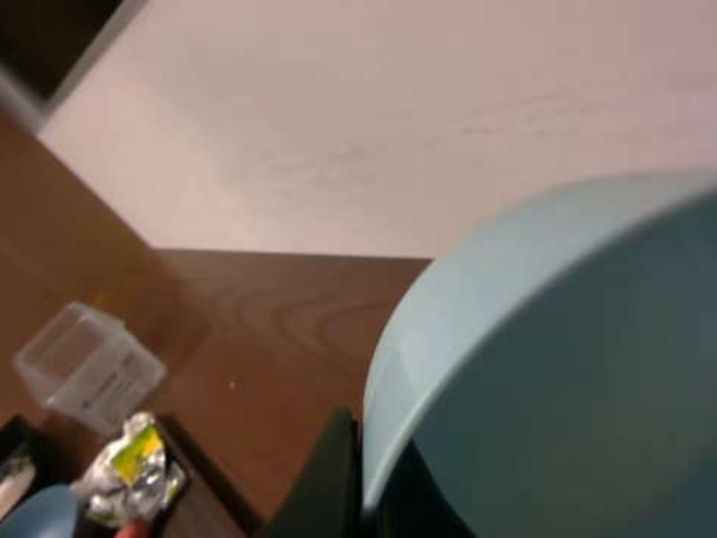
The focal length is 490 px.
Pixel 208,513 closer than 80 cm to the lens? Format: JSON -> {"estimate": true}
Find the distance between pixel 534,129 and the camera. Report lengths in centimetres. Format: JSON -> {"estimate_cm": 32.7}
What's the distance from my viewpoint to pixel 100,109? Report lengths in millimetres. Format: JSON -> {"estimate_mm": 728}
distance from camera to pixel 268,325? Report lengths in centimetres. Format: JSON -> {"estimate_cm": 61.2}
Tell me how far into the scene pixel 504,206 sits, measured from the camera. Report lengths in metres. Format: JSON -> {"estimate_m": 0.395}
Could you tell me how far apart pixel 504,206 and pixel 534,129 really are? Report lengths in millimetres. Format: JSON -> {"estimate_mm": 81}
